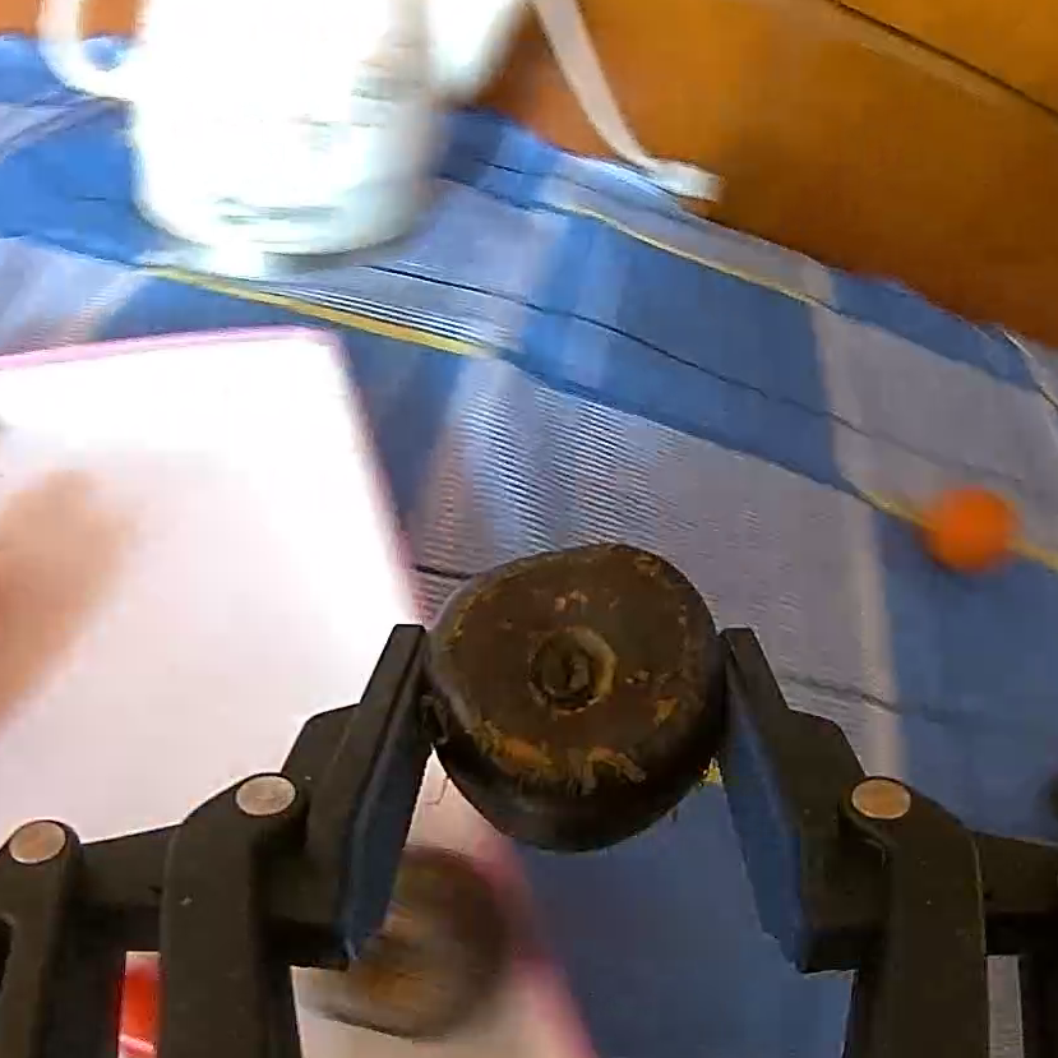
**Question:** If the robot picked up the dark brown round fruit at (572, 670) and carried it to the white electric kettle, would that object end up farther from the camera or closer to it than where it started?
**Answer:** farther

**Question:** Relative to the dark brown round fruit at (572, 670), is the orange at (969, 527) closer to or farther from the camera?
**Answer:** farther

**Question:** To bring the dark brown round fruit at (572, 670) to the orange at (969, 527), is the motion to the right or to the left in the image?
**Answer:** right

**Question:** Does the dark brown round fruit at (572, 670) come in narrower than 6 cm?
**Answer:** yes

**Question:** To get to the white electric kettle, must the orange at (969, 527) move right or left in the picture?
**Answer:** left

**Question:** If the white electric kettle were slid to the dark brown round fruit at (572, 670), which way would it move in the image, down or up?
**Answer:** down

**Question:** When the orange at (969, 527) is moved to the white electric kettle, is the motion up or down in the image?
**Answer:** up

